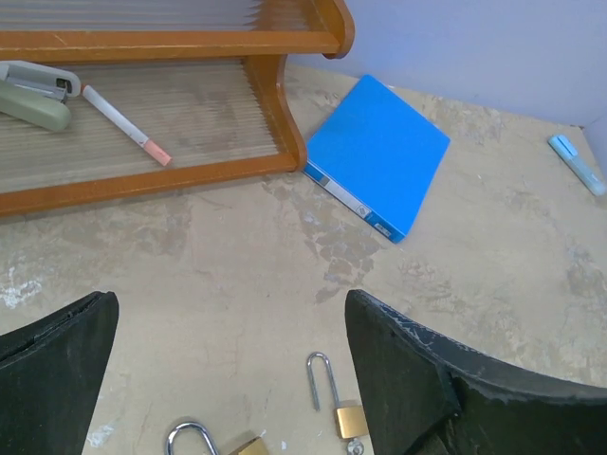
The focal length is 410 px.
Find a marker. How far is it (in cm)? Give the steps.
Pixel: (126, 125)
Edges: (84, 89), (168, 163)
Size in pixels = sqrt((168 - 84)**2 + (163 - 89)**2) = 112 px
Real size ~ 11.8 cm
Depth = focal length * real size / size in pixels = 410 * 11.8 / 112 = 43.2 cm
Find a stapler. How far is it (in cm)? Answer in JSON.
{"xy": [13, 91], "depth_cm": 37.2}
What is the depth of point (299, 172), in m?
0.49
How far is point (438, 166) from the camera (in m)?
0.57
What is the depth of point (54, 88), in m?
0.39
